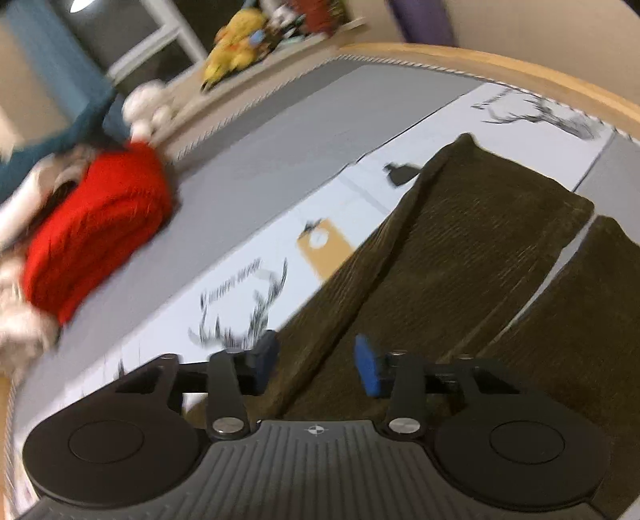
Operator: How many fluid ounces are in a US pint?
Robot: There are 16 US fluid ounces in a US pint.
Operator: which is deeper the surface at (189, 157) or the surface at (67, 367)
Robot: The surface at (189, 157)
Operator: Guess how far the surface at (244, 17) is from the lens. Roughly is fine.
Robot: 0.94 metres
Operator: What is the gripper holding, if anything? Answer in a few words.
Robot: Nothing between its fingers
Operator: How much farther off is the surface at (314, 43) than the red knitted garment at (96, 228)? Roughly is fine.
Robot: 0.39 metres
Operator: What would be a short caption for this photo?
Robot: Gripper above a dark cloth on a table
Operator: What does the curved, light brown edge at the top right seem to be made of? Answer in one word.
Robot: Wood
